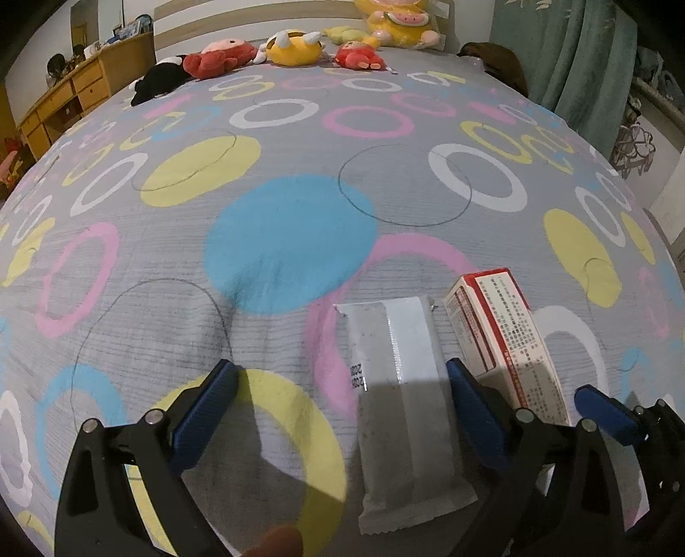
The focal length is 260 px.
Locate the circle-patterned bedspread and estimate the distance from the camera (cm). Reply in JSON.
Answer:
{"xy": [278, 240], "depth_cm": 14.3}

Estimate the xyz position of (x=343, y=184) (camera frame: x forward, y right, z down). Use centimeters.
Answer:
(17.4, 0.3, -7.2)

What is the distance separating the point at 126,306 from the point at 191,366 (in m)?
0.062

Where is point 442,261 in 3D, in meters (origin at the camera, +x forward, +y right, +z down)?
(0.142, 0.059, -0.015)

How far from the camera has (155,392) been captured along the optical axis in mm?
94

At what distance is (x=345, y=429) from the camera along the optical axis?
0.311ft

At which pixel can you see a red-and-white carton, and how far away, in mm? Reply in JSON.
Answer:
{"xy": [505, 334], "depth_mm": 95}

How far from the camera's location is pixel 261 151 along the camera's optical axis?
0.198 metres

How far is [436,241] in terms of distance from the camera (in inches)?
5.88

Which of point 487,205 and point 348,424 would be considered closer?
point 348,424

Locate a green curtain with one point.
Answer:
[574,52]

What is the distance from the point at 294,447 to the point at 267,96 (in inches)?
15.90

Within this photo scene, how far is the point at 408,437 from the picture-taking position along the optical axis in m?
0.084

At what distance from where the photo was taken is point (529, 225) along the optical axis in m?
0.168

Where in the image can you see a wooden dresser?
[77,99]

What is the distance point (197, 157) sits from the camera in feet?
0.646

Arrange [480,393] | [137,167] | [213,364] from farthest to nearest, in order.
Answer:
[137,167], [213,364], [480,393]

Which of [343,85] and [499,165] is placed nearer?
[499,165]

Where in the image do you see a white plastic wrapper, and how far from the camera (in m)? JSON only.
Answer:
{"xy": [403, 386], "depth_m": 0.094}

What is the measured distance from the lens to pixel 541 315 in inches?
4.96

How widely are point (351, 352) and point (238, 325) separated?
0.054 m

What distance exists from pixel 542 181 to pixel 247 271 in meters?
0.314
